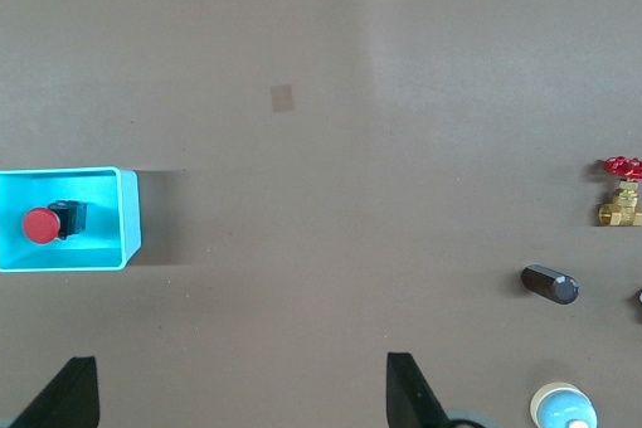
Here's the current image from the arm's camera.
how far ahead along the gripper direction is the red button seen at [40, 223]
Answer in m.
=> 0.340
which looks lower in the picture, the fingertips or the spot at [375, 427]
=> the spot at [375, 427]
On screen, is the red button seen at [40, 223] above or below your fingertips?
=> above
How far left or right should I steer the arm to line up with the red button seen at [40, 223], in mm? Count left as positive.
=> +234
